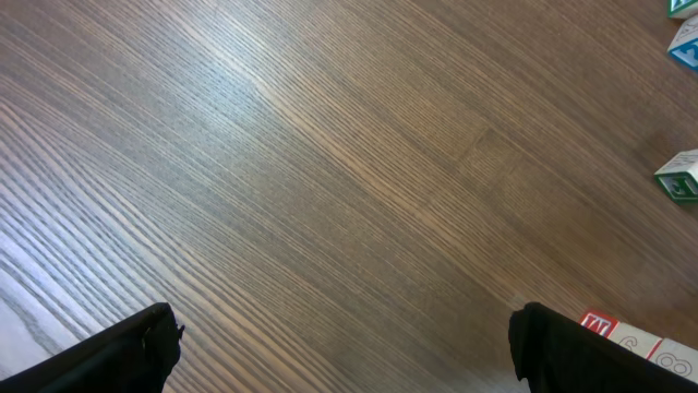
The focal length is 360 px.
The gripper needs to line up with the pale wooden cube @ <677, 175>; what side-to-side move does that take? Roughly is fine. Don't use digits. Right by twenty-five centimetres
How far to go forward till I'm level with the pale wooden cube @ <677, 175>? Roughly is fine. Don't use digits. Eighteen centimetres
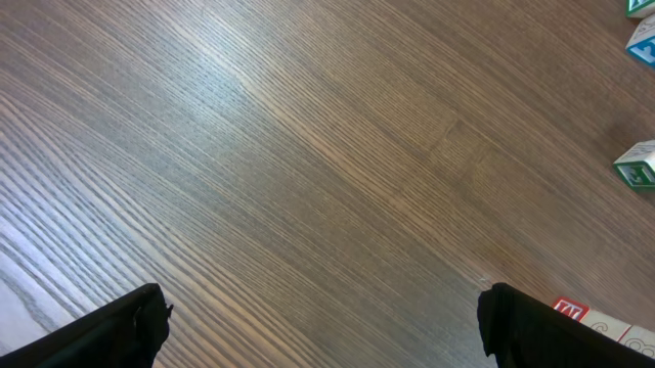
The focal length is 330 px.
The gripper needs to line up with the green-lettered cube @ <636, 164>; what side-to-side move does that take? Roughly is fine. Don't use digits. Right by twenty-five centimetres
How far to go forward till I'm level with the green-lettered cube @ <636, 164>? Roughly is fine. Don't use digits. Eighteen centimetres
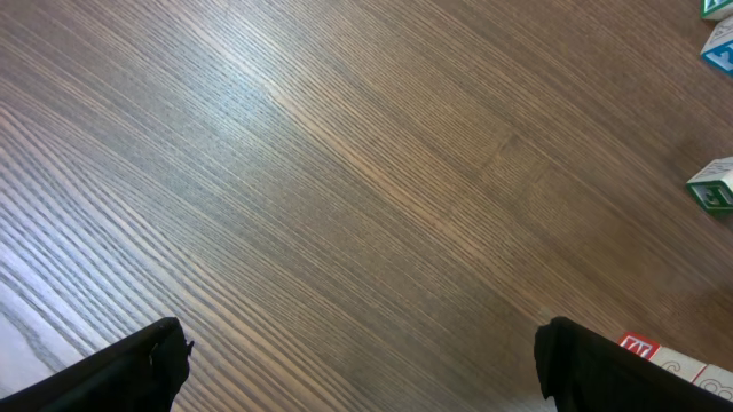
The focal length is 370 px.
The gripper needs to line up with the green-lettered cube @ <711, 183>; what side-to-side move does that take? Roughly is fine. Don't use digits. Right by twenty-five centimetres
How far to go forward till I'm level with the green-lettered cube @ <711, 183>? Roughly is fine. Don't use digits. Eighteen centimetres
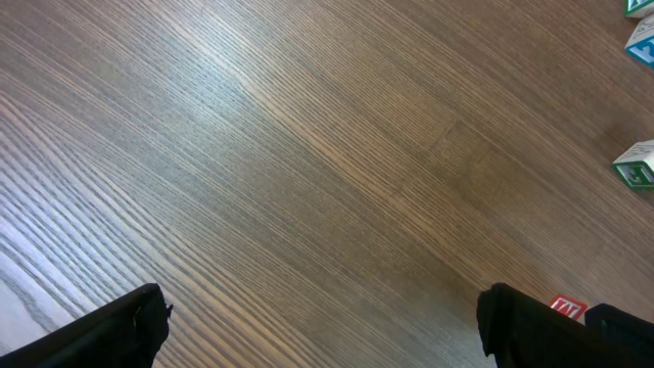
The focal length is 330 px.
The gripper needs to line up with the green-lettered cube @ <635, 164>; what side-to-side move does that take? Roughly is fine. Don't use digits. Right by twenty-five centimetres
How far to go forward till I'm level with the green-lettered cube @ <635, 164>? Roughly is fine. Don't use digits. Eighteen centimetres
